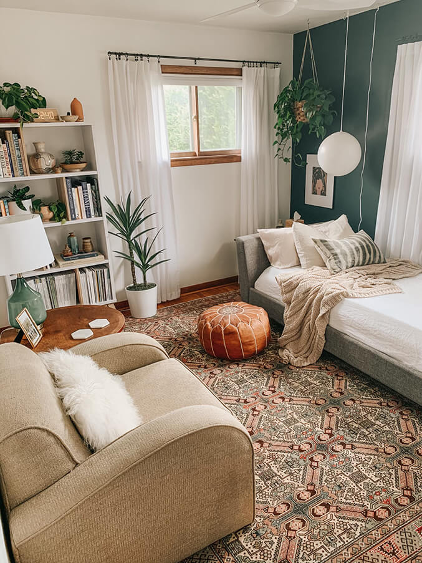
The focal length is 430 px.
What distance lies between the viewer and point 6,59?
3.16 m

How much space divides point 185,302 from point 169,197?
1016 millimetres

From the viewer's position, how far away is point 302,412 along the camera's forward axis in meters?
2.50

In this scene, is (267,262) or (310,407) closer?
(310,407)

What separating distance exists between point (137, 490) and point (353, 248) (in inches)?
101

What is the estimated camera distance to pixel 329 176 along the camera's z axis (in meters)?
4.14

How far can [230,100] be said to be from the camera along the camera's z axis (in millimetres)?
4254

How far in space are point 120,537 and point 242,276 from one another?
8.51 feet

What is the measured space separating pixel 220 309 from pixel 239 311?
5.8 inches

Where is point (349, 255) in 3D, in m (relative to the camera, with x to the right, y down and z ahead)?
(1.06, -0.20, 3.31)

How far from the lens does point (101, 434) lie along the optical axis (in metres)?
1.42

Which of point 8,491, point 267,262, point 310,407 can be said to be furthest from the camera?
point 267,262

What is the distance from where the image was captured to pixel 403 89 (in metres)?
3.27

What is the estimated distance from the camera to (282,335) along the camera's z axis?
3246mm

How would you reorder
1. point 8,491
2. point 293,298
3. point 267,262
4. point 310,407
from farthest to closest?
point 267,262, point 293,298, point 310,407, point 8,491

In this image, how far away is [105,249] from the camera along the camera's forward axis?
142 inches

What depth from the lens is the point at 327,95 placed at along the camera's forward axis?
3918 millimetres

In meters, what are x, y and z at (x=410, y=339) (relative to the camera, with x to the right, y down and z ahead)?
(1.12, 0.33, 2.41)

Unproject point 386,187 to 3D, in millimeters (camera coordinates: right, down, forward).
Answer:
(1454, -778, 3557)

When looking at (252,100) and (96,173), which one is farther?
(252,100)

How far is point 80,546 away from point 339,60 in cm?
404

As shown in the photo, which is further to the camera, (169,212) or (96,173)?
(169,212)

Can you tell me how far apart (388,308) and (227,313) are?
1.08 m
